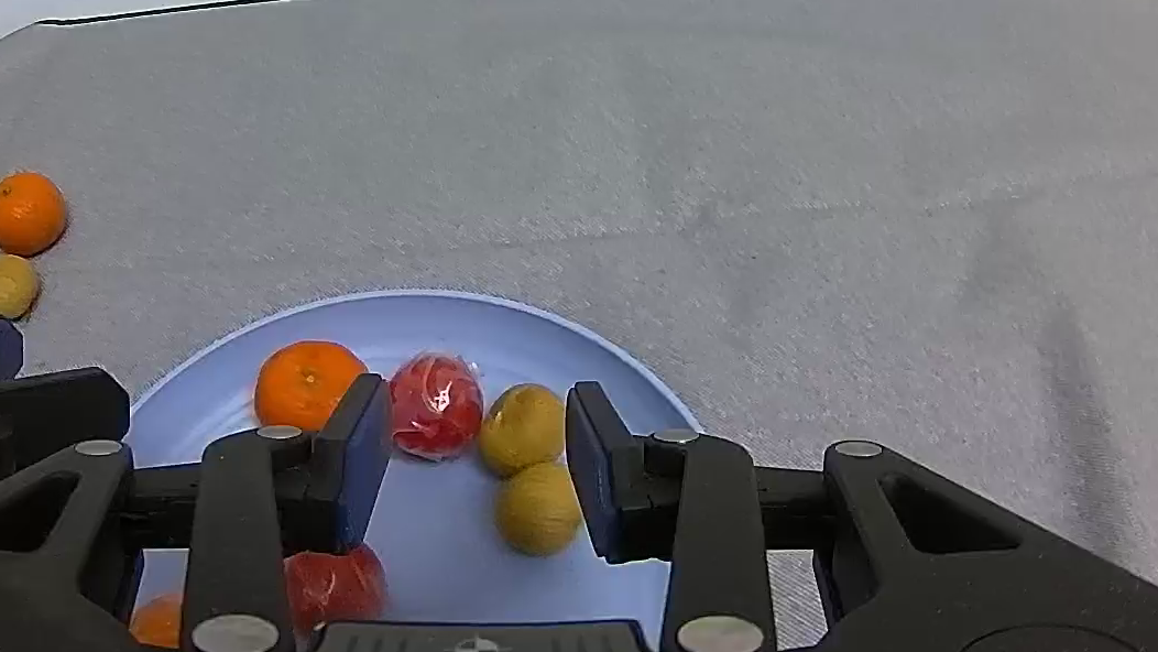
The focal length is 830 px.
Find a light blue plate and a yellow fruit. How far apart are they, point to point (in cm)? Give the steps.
Light blue plate: at (447, 566), depth ≈ 22.4 cm
Yellow fruit: at (527, 422), depth ≈ 23.6 cm
Difference across the image ≈ 4.8 cm
Depth difference = 23.6 - 22.4 = 1.2 cm
Distance = √(difference across the image² + depth difference²) = √(4.8² + 1.2²) = 4.9 cm
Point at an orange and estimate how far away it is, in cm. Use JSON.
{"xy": [25, 208], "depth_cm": 32.3}
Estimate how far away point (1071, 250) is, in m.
0.28
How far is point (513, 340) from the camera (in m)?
0.26
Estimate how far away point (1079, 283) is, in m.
0.27
